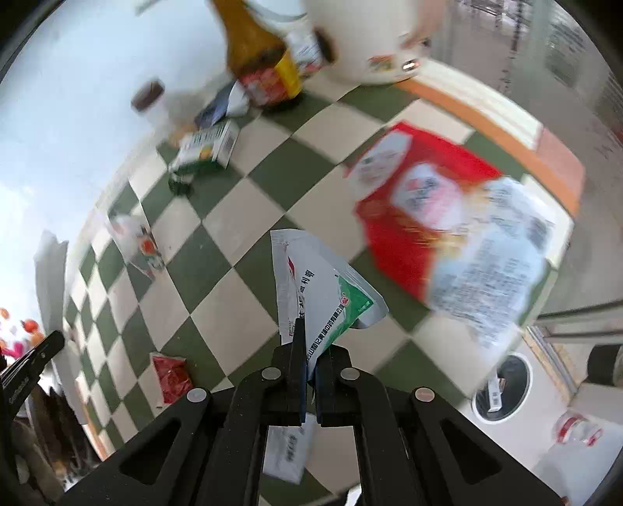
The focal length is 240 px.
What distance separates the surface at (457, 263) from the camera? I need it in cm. Estimated at 16.7 cm.
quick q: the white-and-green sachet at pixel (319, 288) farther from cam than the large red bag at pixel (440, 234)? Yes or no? no
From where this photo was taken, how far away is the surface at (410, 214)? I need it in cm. Looks like 18.6 cm.
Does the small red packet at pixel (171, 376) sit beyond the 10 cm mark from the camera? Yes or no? yes
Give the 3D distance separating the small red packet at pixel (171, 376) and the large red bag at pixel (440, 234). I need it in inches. Estimated: 11.3 in.
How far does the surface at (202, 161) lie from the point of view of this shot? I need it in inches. The camera is 10.5 in from the surface at (202, 161).
